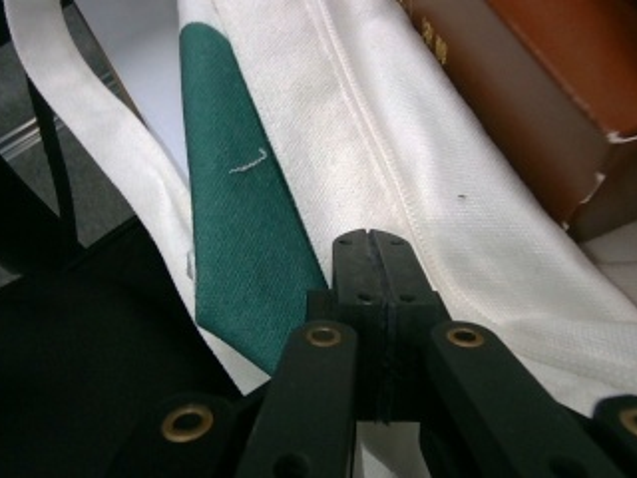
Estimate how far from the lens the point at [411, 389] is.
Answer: 7.5 cm
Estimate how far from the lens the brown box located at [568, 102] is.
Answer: 8.3 cm
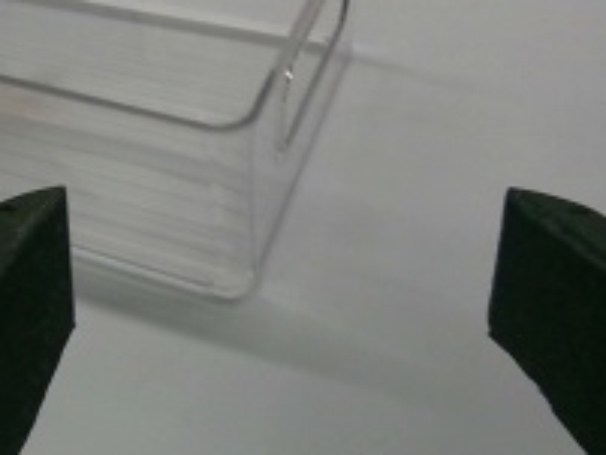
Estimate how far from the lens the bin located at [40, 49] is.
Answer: 30.3 cm
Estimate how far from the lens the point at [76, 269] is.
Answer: 22.2 cm
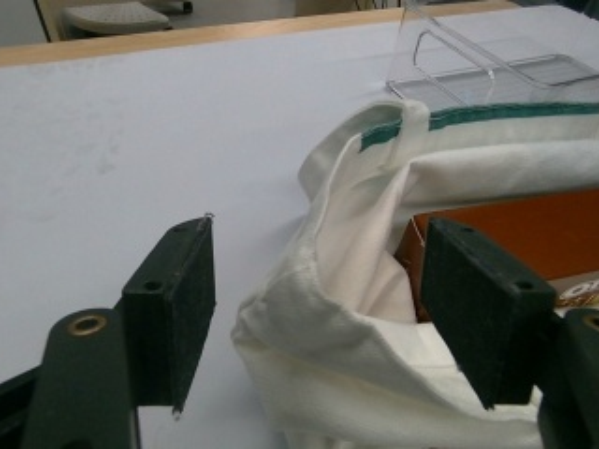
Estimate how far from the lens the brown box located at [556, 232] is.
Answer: 20.2 cm
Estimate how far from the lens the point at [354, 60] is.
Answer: 43.3 cm
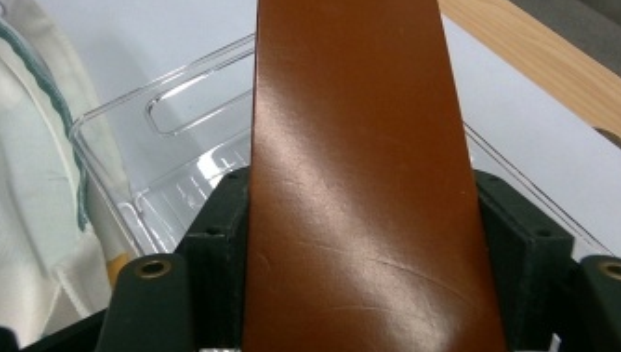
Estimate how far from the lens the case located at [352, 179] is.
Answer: 8.9 cm
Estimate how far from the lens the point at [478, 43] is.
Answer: 32.7 cm
